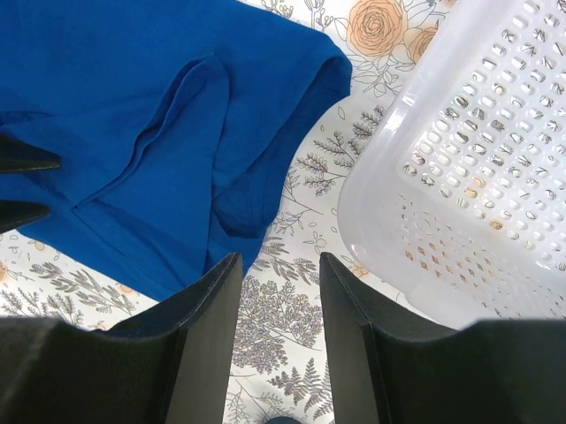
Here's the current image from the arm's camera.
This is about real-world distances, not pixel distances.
Operator: How far is the spot at column 546, row 261 located from the spot at column 87, row 280?
Robot: 0.399 m
Operator: Can you tell how far the spot at column 505, row 188 is from the camera?
Robot: 0.256 m
Operator: What is the direct line distance between the spot at column 220, row 185 and the spot at column 219, row 136?
Robot: 0.037 m
